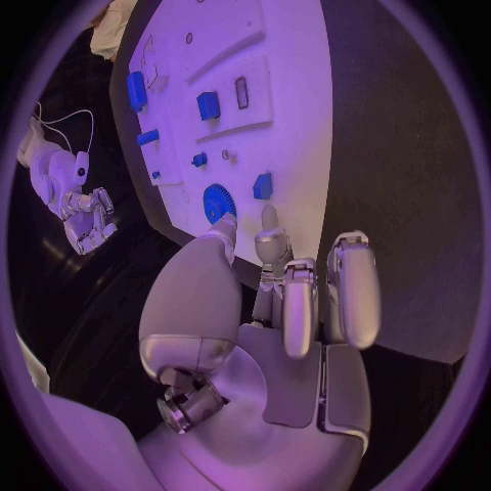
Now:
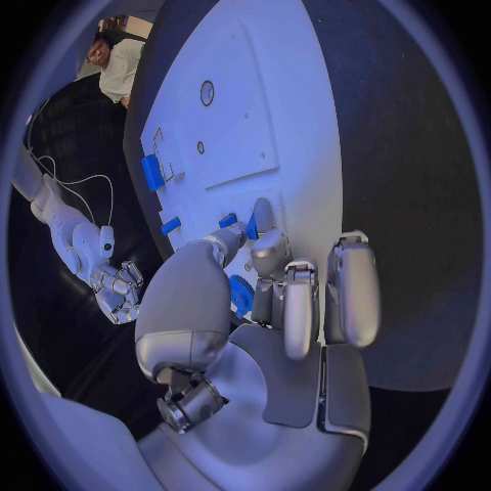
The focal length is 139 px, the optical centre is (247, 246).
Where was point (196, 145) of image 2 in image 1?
[185, 38]
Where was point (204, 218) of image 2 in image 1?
[183, 119]
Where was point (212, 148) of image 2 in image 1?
[200, 36]
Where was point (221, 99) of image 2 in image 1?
out of view
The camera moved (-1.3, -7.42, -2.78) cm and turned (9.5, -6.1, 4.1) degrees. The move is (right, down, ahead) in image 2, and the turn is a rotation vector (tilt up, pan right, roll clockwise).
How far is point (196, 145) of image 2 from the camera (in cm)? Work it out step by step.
In image 1: (185, 38)
Lens distortion: too large to triangulate
Depth: about 14.8 cm
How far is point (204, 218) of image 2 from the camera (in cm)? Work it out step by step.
In image 1: (183, 119)
Lens distortion: too large to triangulate
Depth: about 21.2 cm
